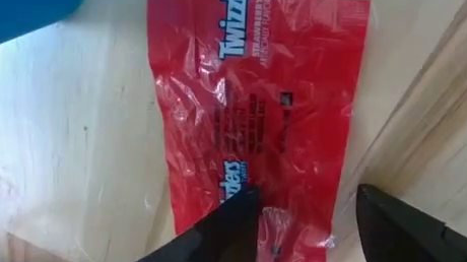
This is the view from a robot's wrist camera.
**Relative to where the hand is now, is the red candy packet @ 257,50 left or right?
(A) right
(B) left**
B

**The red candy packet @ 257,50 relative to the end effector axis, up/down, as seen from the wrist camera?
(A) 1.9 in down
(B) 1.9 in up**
B

